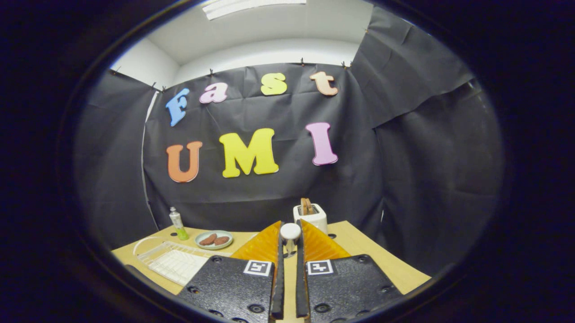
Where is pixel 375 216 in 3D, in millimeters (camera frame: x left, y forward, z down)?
(-612, 860, 431)

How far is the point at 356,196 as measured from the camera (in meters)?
0.876

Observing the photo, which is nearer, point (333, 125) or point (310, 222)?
point (310, 222)

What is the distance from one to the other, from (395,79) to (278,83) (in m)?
0.805

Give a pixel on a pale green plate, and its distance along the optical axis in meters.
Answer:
(214, 240), 0.550 meters

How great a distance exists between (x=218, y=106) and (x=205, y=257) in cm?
102.9

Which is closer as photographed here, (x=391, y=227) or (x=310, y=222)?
(x=310, y=222)

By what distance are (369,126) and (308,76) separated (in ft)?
2.128

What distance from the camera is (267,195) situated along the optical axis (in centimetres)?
81.7

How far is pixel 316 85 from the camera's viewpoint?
3.034 ft

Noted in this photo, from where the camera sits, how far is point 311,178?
85.6 cm

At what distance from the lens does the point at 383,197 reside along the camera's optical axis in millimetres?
842

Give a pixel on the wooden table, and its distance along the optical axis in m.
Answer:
(359, 244), 0.434 m

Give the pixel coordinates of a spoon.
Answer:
[290,233]

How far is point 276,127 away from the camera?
878 mm

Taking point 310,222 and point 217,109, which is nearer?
point 310,222

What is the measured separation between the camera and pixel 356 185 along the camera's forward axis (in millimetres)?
884

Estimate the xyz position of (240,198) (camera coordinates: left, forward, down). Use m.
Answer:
(0.302, 0.799, 0.224)

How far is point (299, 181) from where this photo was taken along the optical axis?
84.4 cm

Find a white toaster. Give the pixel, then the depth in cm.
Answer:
[312, 218], 49.0 cm

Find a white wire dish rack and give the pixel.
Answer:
(173, 262)

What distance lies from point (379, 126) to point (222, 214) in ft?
3.947
